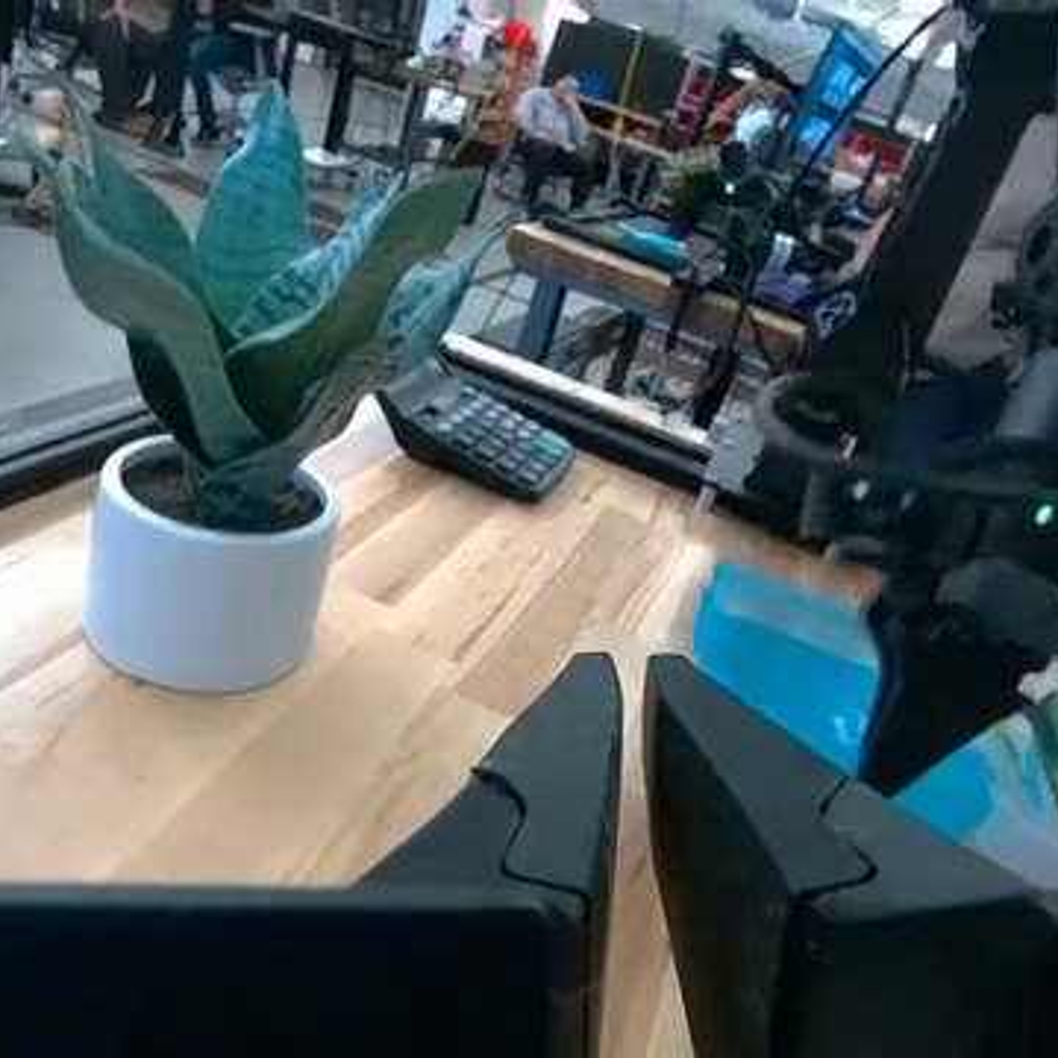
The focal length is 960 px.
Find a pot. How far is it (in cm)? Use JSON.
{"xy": [204, 598], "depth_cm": 37.4}
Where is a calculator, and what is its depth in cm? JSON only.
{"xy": [465, 436], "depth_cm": 68.3}
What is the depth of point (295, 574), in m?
0.394
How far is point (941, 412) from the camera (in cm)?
70.7
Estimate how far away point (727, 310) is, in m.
1.765
